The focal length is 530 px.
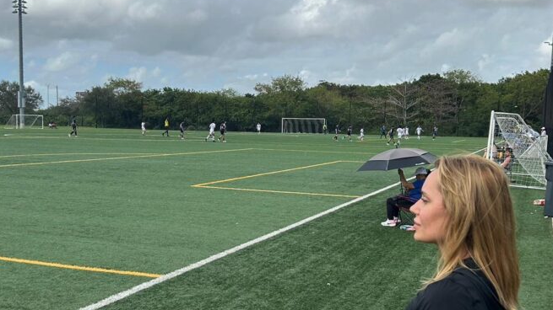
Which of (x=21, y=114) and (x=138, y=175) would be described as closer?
(x=138, y=175)

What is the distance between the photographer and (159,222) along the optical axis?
871 cm

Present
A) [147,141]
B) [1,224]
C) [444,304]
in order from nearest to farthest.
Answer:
[444,304]
[1,224]
[147,141]

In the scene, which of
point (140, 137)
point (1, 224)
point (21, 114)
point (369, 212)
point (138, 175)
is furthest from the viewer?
point (21, 114)

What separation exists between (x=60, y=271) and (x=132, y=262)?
0.82 metres

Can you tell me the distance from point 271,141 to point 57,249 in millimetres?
33989

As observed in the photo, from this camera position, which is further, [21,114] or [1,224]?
[21,114]

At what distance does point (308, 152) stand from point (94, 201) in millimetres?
18667

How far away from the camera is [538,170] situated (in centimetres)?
1590

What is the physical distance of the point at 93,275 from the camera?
574 cm

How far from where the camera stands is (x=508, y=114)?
62.4ft

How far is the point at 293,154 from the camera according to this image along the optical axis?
26.2 meters

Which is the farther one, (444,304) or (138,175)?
(138,175)

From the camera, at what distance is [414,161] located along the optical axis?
9.12m

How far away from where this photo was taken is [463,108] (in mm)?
77869

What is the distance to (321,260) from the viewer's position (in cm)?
651

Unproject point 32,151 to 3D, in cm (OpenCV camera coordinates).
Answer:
(-1120, -17, 2397)

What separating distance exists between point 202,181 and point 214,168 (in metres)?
3.84

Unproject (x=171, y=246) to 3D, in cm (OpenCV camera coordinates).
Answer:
(-142, 124, 714)

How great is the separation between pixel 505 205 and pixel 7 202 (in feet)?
34.6

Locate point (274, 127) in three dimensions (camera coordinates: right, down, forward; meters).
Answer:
(-0.25, -4.01, 76.91)

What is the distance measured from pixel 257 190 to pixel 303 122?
206ft

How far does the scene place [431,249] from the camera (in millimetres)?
7202
